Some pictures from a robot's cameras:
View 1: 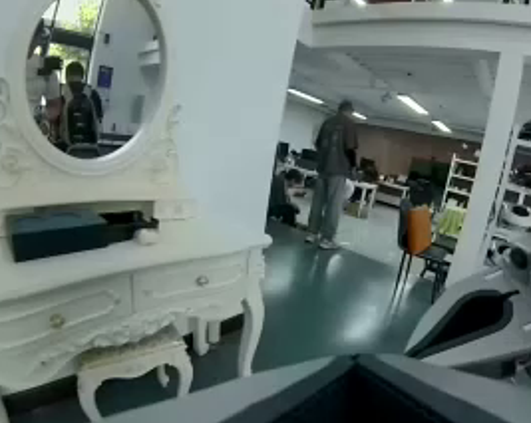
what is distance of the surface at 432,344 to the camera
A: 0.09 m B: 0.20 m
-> B
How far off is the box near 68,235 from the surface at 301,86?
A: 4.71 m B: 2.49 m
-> A
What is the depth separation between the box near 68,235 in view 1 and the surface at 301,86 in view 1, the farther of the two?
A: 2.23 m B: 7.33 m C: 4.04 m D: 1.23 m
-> C
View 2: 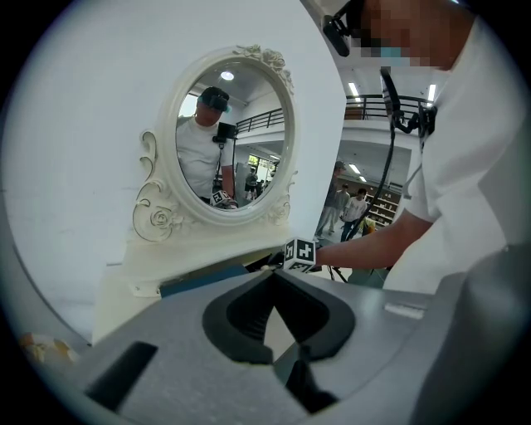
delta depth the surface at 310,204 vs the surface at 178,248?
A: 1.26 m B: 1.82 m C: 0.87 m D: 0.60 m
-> D
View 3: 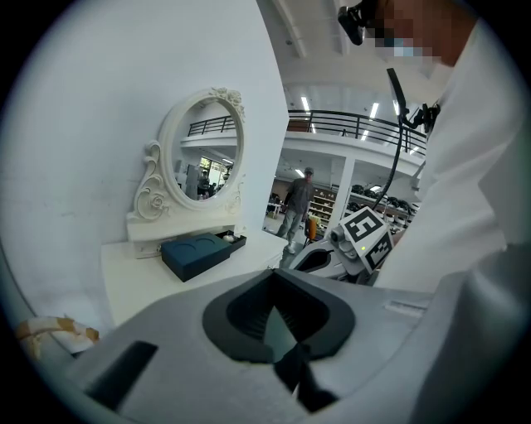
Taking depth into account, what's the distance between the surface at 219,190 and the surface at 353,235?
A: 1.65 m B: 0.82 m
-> B
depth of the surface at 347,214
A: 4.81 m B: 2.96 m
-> B
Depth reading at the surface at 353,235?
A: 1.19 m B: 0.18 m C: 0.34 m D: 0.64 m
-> B
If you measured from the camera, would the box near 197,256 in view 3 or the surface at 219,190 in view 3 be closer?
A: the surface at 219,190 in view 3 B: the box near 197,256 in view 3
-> B
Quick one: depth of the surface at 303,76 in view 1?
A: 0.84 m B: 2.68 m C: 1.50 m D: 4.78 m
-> D
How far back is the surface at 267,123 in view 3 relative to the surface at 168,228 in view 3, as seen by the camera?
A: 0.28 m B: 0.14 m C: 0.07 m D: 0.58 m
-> D
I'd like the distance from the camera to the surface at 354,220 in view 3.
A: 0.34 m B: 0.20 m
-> B
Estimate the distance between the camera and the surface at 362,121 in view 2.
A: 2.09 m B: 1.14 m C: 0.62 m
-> A
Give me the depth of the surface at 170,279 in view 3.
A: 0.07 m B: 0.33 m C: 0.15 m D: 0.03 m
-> B
